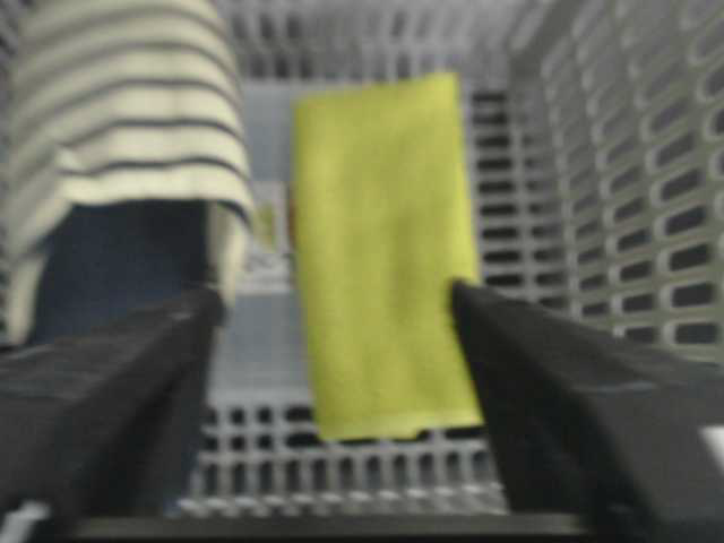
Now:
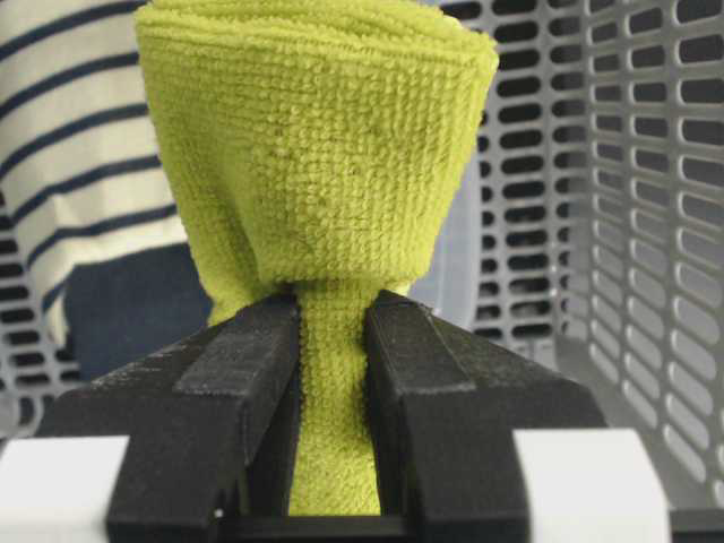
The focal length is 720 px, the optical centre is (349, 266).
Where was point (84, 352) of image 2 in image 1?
[51, 303]
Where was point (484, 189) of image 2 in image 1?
hidden
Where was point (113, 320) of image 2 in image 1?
[91, 269]
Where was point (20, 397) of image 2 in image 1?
out of view
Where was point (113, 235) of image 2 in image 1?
[111, 180]
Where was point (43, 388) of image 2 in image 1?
out of view
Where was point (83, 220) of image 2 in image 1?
[84, 164]
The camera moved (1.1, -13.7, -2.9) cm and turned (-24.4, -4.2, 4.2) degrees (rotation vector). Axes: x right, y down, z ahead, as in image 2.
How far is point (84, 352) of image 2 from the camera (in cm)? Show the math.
In image 1: (51, 303)
Lens distortion: small
With the camera's turn undone = (51, 303) rotated by (24.4, 4.2, -4.2) degrees = (87, 8)
Shift in y = 8 - 352 = -344 px
Pixels from centre = 8 - 266 = -258 px
Depth = (focal length · move down - pixels from centre · move ahead) / shift = (720 · (-13.7) - (-258) · (-2.9)) / (-344) = (-9864 - 748.2) / (-344) = -10612.2 / (-344) = 30.8 cm
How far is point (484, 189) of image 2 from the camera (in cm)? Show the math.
In image 1: hidden, so can't triangulate
Depth ≈ 39.6 cm
